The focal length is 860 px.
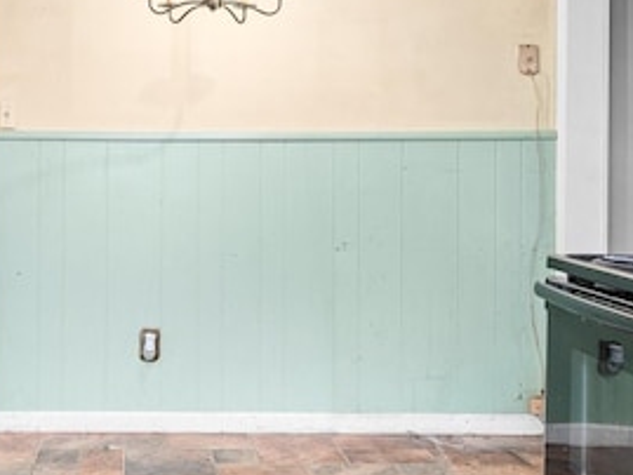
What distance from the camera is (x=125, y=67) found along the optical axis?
3.45 m

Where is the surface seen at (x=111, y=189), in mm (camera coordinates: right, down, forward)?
(-841, -194, 3485)

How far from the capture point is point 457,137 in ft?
12.1

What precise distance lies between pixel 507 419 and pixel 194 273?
141cm

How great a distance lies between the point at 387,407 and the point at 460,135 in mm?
1163

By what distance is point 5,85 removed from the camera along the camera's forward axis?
3.36 metres

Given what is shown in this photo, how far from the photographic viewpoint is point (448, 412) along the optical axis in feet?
12.5

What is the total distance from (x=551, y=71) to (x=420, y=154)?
2.08 feet

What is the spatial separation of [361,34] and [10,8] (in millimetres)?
1459

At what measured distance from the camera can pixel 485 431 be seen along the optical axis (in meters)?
3.84

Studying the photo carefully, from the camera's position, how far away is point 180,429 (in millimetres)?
3616

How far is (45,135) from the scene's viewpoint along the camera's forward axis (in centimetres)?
341

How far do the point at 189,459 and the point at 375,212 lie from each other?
1231mm

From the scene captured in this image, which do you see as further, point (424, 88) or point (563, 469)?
point (424, 88)

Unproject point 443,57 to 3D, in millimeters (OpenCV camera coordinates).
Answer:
(516, -750, 3654)

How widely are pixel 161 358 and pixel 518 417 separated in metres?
1.48

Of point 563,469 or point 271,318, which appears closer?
point 563,469

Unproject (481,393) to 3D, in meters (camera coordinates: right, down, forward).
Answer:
(0.65, 0.63, 3.83)

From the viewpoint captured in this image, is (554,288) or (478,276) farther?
(478,276)

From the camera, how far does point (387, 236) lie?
145 inches

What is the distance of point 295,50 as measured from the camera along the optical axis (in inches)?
140
